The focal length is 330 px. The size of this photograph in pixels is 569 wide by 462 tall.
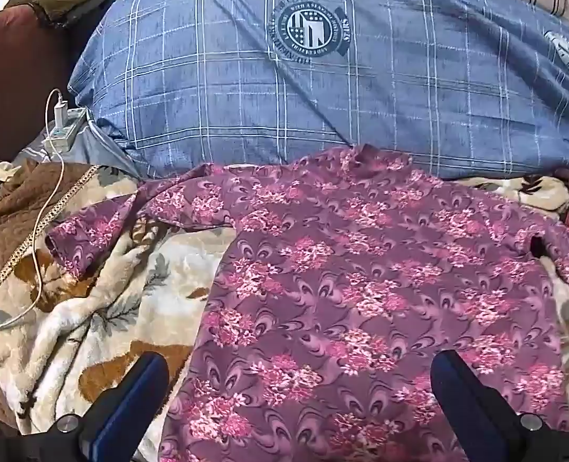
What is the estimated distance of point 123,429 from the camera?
0.07 metres

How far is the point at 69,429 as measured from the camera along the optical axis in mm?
59

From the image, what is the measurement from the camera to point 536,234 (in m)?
0.28

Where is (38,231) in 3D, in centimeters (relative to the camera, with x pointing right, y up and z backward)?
(-32.2, 0.8, -33.7)

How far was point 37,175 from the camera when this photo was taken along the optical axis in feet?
1.30

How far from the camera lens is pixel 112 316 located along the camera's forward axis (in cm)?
29.3

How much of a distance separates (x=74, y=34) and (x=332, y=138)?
695mm

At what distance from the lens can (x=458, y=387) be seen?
85mm

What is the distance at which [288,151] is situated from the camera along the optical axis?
0.56 meters

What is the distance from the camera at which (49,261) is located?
1.040 feet

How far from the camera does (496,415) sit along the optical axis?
64mm

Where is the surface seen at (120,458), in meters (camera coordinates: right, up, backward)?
(-0.045, -0.059, -0.063)

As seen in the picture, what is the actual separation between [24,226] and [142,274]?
0.20 m

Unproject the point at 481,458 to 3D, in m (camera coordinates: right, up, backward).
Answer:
(0.054, -0.061, -0.060)
